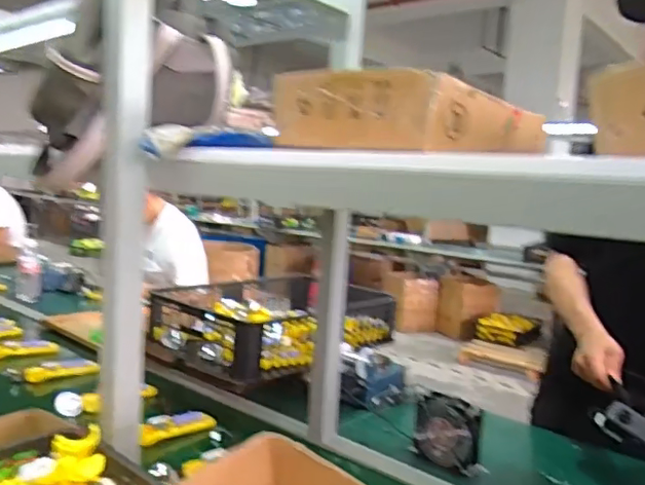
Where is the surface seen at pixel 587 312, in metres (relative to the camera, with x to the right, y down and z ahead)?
(0.495, 0.131, 1.066)

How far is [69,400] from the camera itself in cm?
116.3

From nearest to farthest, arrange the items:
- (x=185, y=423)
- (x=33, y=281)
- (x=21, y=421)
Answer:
(x=21, y=421) < (x=185, y=423) < (x=33, y=281)

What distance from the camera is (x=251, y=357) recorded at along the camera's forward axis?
1.194 m

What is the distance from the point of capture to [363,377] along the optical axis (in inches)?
49.77

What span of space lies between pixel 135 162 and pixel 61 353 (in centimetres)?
114.1

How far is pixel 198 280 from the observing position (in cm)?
221.0

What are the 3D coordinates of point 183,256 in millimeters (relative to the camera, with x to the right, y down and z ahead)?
(-541, 54, 2220)

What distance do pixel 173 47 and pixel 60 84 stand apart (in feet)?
0.498

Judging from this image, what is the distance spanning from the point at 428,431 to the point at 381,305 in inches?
18.73

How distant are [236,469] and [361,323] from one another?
3.033 feet

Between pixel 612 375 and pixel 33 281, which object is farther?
pixel 33 281

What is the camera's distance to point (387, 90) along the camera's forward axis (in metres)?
0.568

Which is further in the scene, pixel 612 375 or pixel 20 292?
pixel 20 292

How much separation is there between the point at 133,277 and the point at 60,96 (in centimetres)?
25.3

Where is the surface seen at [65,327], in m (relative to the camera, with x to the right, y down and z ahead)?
(-0.759, 0.250, 1.686)

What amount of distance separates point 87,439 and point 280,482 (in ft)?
0.974

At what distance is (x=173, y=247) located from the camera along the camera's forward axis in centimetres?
221.4

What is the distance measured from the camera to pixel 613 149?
0.464 metres

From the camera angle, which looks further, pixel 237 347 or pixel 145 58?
pixel 237 347

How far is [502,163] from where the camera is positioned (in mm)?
481

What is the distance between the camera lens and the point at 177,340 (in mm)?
1363

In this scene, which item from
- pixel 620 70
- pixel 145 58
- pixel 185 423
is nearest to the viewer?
pixel 620 70
